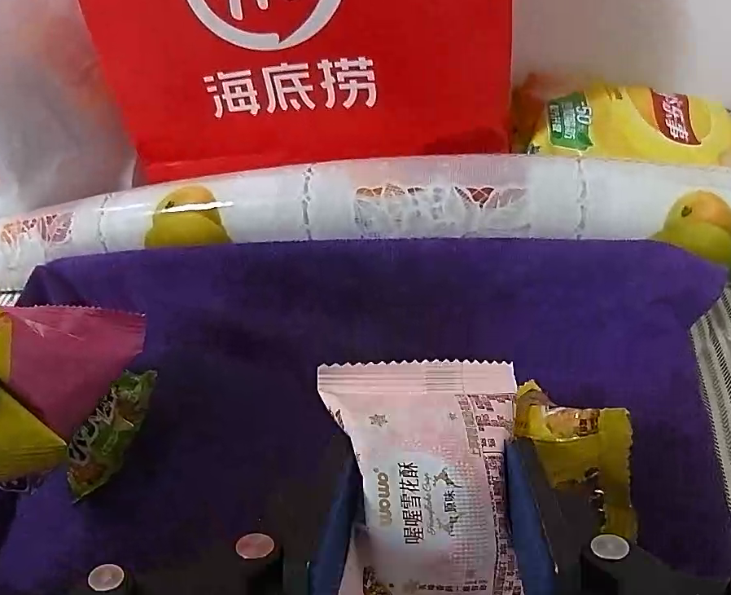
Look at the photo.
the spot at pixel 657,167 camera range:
200 millimeters
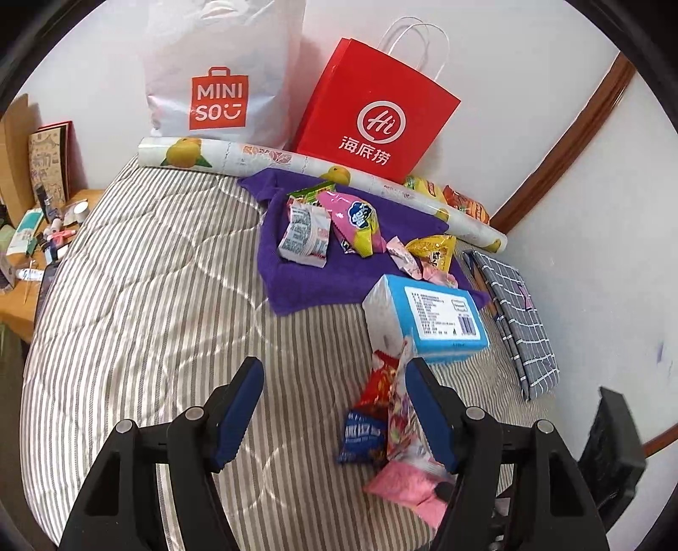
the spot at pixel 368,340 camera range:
296 millimeters
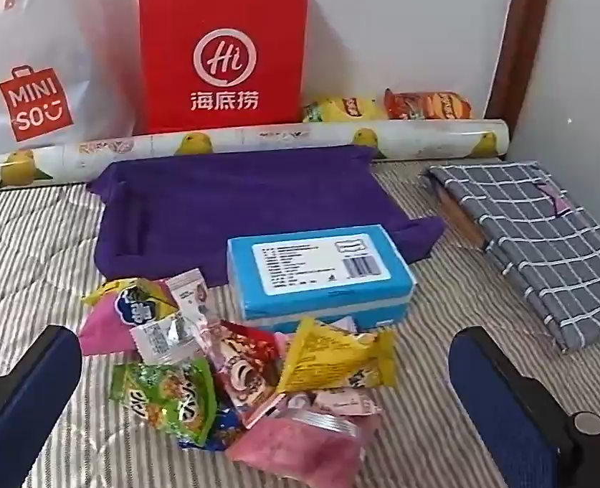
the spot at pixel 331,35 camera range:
686 millimeters
